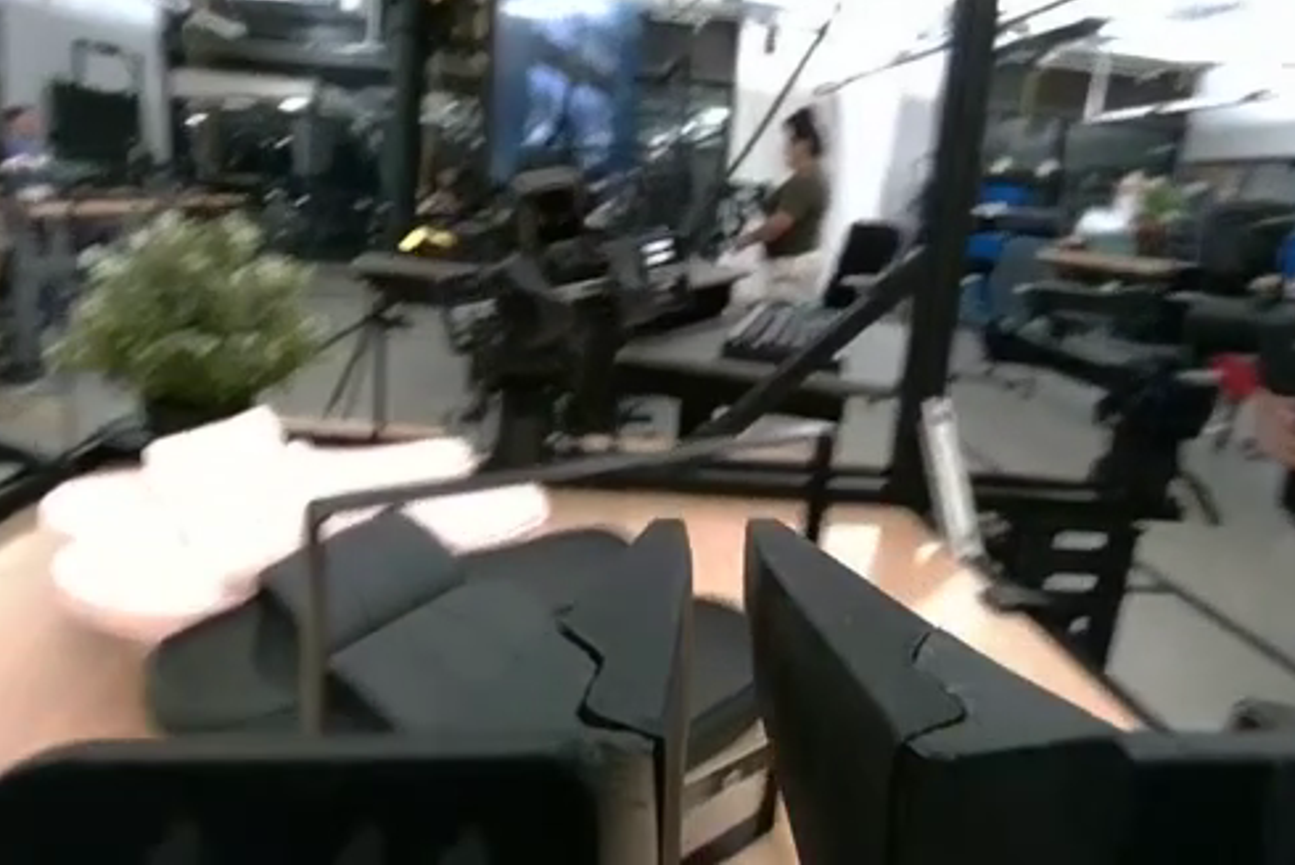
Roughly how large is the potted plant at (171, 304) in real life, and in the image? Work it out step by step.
Physical span ≈ 15.7 cm
Edge pixels: (97, 251), (279, 382)
Apparent span = √((279 - 97)² + (382 - 251)²) = 224 px
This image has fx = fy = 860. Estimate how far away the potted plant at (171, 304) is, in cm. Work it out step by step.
Distance from the camera = focal length · physical span / apparent span = 860 · 15.7 / 224 = 60.3 cm
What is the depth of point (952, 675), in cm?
6.5
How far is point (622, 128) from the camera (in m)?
1.717
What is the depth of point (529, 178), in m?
0.631
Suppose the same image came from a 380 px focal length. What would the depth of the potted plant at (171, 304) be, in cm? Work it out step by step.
Distance from the camera = focal length · physical span / apparent span = 380 · 15.7 / 224 = 26.6 cm
